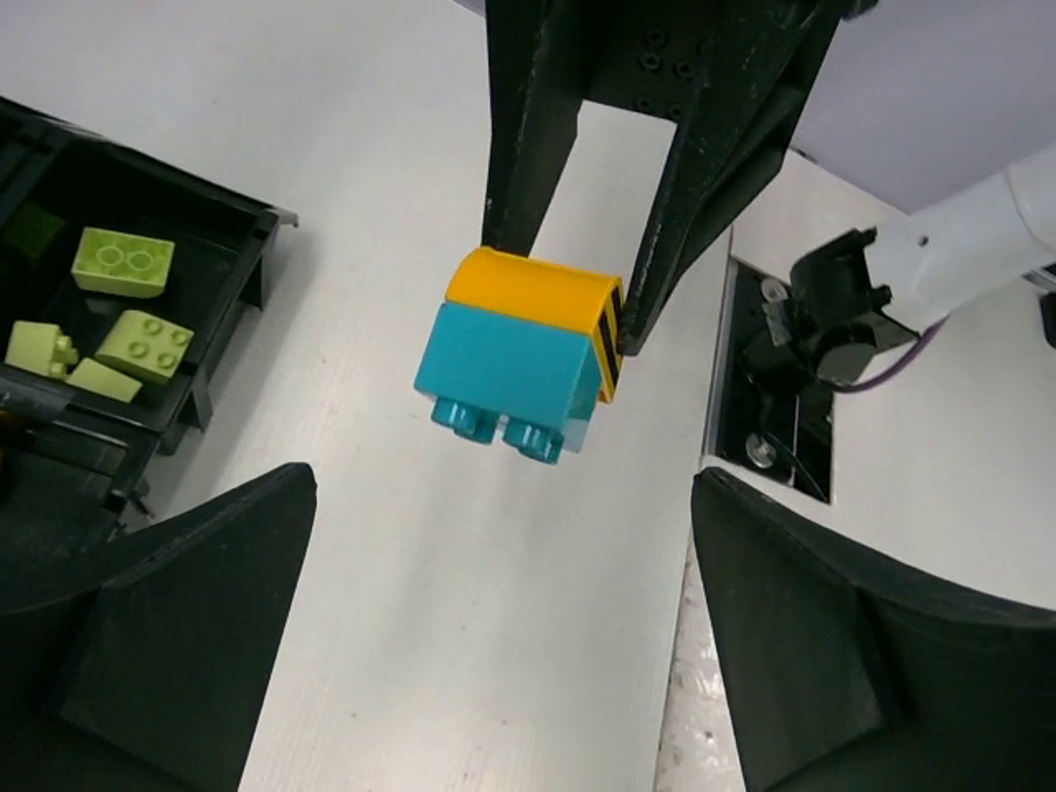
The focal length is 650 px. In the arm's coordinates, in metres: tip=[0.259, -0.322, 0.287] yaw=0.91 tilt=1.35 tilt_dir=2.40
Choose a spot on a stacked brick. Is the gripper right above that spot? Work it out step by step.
Stacked brick: pixel (520, 363)
Where the gripper would land: (498, 479)
Gap right in the image: about -0.008 m, after correcting for the viewing angle (in raw pixels, the point is right of the landing spot)
Gap up in the image: about 0.010 m
Image right, in the arm's axes = (cos(yaw), sin(yaw)) = (cos(0.91), sin(0.91)) = (0.614, 0.790)
Image up, in the arm's axes = (-sin(yaw), cos(yaw)) = (-0.790, 0.614)
Move = gap right * image right + gap up * image up = -0.008 * (0.614, 0.790) + 0.010 * (-0.790, 0.614) = (-0.013, 0.000) m
Goal = tip + move = (0.259, -0.322) + (-0.013, 0.000) = (0.246, -0.322) m
Length of the move = sqrt((-0.013)^2 + 0.000^2) = 0.013 m
Lined up (within 0.02 m)? 0.013 < 0.02, so yes
